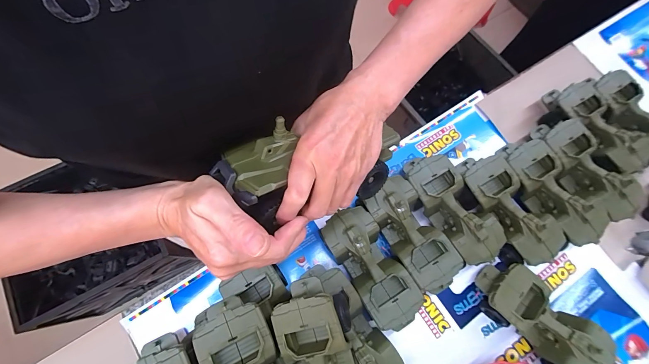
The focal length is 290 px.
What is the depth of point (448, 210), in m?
0.431
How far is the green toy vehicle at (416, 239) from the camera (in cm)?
45.7
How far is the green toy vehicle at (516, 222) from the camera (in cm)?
47.4
